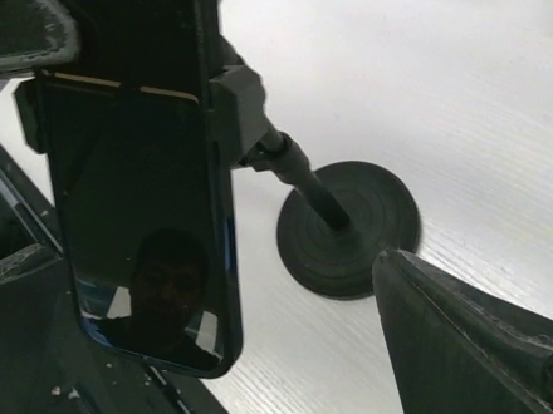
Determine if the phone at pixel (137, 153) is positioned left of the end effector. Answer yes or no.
Yes.
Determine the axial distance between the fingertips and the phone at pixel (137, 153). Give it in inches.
1.8
